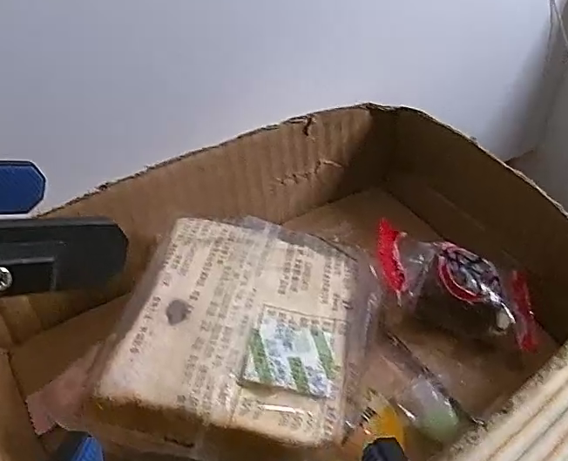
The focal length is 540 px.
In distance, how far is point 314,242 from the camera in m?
0.225

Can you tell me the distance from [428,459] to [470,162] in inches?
6.12

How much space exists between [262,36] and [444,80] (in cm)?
20.8

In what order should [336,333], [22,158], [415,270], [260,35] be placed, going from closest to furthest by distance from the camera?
1. [336,333]
2. [415,270]
3. [22,158]
4. [260,35]

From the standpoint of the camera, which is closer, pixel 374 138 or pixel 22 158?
pixel 22 158

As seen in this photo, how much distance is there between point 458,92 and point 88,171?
347 mm

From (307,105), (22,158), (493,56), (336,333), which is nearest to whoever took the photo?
(336,333)

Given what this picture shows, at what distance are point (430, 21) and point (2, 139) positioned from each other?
1.080 ft

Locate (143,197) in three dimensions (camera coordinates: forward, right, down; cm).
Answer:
(24.3, -6.4, -1.6)

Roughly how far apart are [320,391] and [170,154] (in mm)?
209

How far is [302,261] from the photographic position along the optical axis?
0.692 feet

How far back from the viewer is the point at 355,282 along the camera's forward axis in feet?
0.698

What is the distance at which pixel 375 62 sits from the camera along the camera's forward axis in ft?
1.301

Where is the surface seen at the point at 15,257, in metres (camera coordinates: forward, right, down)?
(0.108, -0.059, 0.005)

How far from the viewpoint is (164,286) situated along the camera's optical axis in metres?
0.190

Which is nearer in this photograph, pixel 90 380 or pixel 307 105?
pixel 90 380

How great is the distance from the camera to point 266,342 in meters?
0.177

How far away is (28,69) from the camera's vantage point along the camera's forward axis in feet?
0.800

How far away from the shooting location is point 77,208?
22.5cm

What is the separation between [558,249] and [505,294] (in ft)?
0.122

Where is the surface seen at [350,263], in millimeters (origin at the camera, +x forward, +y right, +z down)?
(220, 27, 13)

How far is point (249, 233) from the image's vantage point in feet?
0.731

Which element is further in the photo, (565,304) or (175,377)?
(565,304)
